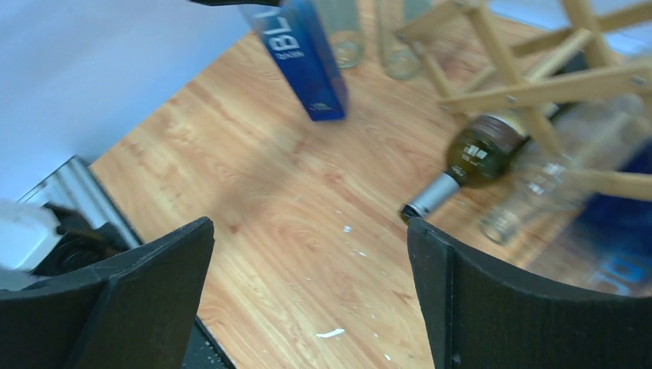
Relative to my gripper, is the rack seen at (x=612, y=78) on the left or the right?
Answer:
right
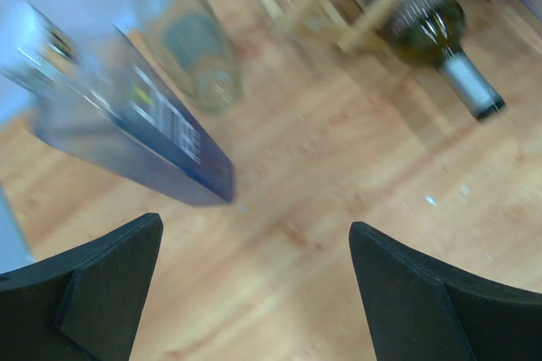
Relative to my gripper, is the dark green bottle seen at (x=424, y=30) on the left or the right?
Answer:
right
